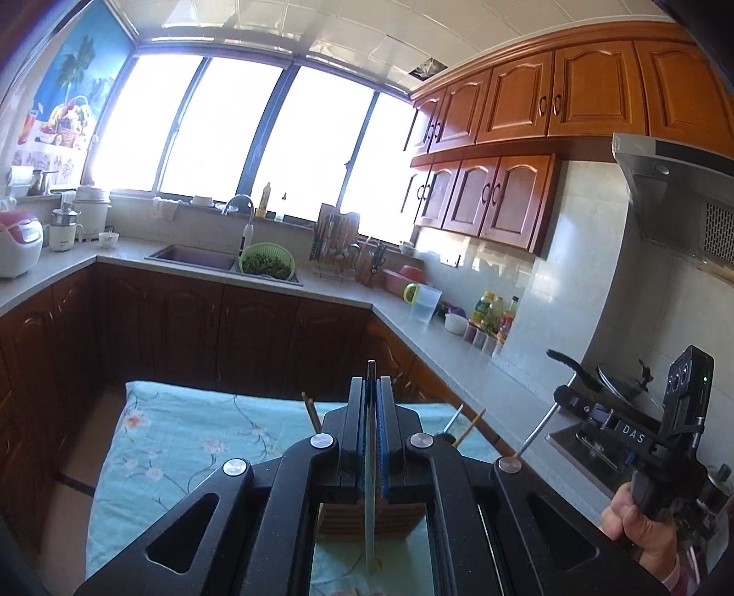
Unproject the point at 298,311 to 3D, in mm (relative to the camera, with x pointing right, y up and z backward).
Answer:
(-340, 15, -1287)

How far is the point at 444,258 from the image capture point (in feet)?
6.105

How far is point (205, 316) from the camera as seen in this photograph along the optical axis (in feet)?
3.682

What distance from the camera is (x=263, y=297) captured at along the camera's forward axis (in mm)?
1202

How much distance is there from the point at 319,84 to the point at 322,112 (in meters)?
0.244

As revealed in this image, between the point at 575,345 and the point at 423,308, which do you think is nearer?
the point at 575,345

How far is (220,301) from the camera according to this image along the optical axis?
113.0 centimetres

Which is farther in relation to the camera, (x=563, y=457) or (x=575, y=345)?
(x=575, y=345)

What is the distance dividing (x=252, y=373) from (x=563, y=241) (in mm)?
1490

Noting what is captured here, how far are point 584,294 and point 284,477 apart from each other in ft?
3.314

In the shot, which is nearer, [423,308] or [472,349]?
[472,349]

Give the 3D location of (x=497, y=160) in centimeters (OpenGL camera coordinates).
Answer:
(59.2, 72.1, -109.0)

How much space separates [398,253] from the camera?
1973 millimetres

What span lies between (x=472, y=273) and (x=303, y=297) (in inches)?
38.53

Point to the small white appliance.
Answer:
(63, 229)

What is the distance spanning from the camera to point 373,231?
2.033m

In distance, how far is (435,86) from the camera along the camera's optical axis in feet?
4.501

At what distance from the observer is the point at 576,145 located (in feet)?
2.183
